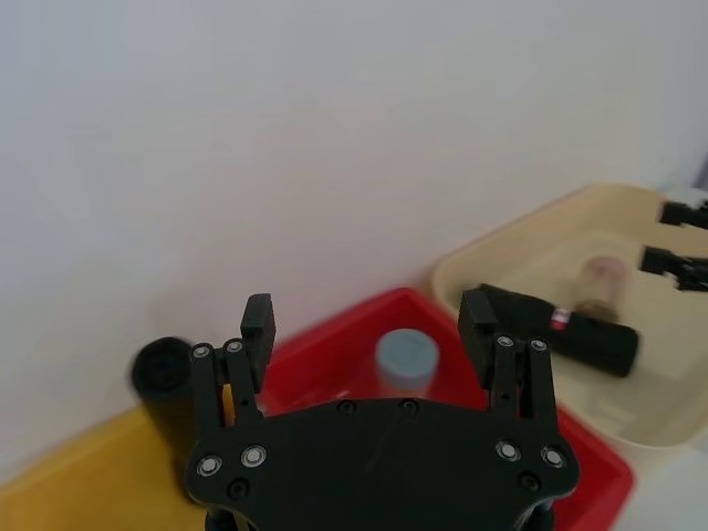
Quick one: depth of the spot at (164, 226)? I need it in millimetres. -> 272 mm or so.
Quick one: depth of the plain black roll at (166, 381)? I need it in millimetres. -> 249 mm or so.
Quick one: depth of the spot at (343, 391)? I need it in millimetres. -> 431 mm or so.
